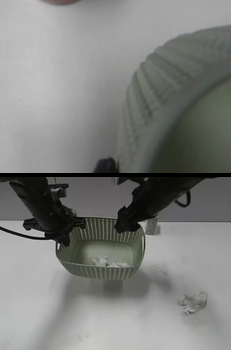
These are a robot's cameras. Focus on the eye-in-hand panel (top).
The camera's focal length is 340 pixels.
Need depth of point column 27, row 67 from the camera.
22.9 cm.
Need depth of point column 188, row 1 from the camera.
23.8 cm.
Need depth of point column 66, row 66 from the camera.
23.2 cm.
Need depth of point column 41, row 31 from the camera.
22.9 cm.
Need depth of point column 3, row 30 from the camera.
22.7 cm.
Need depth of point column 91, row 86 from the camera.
23.3 cm.
